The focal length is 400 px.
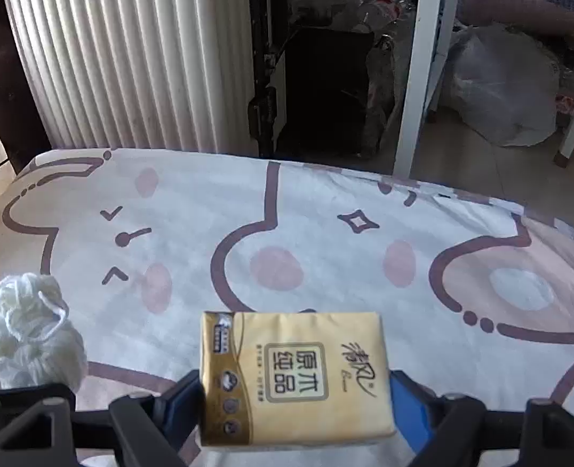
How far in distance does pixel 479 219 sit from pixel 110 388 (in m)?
0.349

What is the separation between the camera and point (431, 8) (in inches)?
15.35

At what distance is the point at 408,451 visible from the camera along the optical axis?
20.8cm

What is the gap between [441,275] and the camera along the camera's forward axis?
0.310 m

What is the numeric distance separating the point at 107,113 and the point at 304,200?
31.7 cm

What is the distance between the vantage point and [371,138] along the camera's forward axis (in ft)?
2.261

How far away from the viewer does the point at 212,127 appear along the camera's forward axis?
462 millimetres

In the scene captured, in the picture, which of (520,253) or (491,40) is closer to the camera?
(520,253)

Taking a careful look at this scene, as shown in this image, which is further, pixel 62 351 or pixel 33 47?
pixel 33 47

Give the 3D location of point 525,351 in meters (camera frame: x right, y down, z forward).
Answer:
(0.183, 0.086, 0.254)

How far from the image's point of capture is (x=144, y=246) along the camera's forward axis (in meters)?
0.342

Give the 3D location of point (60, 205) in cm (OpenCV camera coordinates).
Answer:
(-25.7, -3.8, 40.0)

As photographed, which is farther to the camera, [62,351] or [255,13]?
[255,13]

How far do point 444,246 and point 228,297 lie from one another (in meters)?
0.190

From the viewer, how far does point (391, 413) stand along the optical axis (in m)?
0.115

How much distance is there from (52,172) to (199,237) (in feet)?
0.860

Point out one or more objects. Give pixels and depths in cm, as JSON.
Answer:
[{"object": "cartoon-print cushion", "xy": [345, 251], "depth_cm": 33.0}, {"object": "tissue pack", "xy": [295, 379], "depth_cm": 12.1}, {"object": "ribbed white suitcase", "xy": [132, 32], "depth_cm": 39.4}]

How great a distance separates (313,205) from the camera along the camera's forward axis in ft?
1.204
